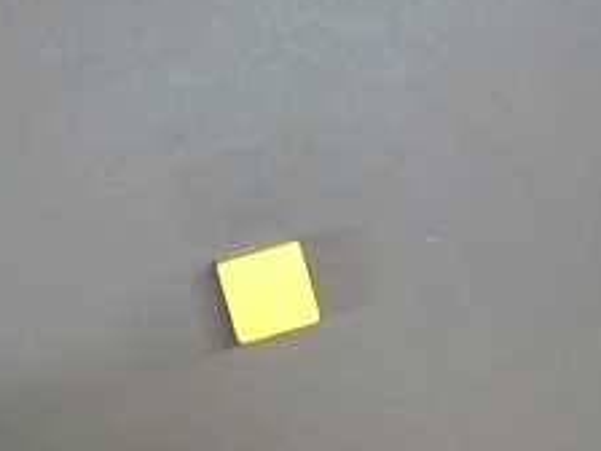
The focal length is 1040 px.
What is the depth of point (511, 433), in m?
0.680
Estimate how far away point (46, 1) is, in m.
0.614
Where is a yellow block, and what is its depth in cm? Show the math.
Location: (269, 285)
Opposite edges: (225, 303), (311, 279)
Apparent span = √((311 - 225)² + (303 - 279)²) = 89 px
Actual span ≈ 5.2 cm
Distance = focal length × actual span / apparent span = 1040 × 5.2 / 89 = 60.8 cm
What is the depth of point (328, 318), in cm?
65.7
